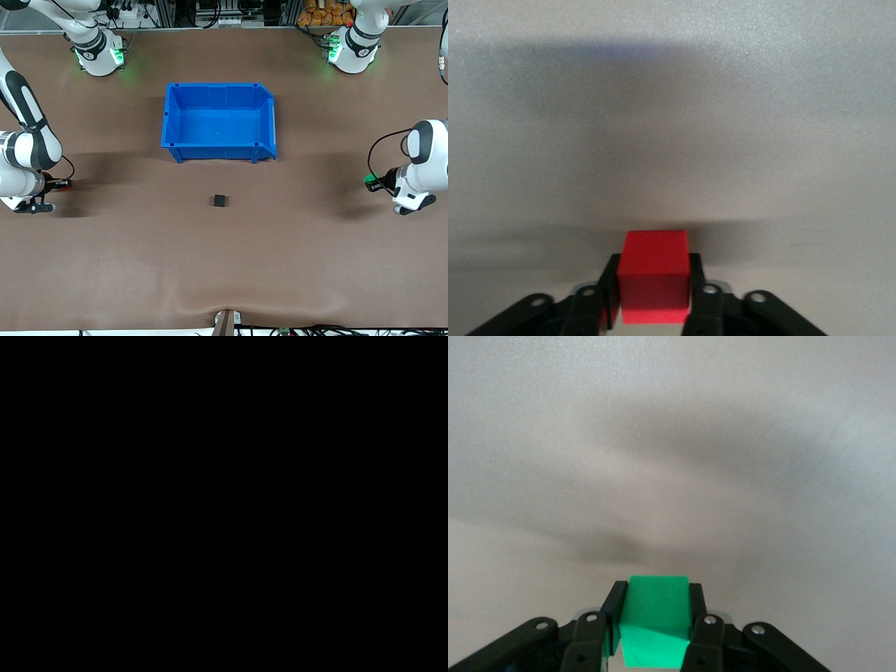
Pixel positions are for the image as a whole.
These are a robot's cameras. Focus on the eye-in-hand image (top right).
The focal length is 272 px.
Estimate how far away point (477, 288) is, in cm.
17.0
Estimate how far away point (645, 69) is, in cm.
12.3
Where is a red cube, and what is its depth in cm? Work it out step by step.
Pixel: (654, 276)
Endpoints: (617, 277), (689, 277)
Size in the image = 689 - 617 = 72 px
Actual size ≈ 3.4 cm
Depth = focal length * actual size / size in the image = 272 * 3.4 / 72 = 12.8 cm
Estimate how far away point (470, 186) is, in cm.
14.3
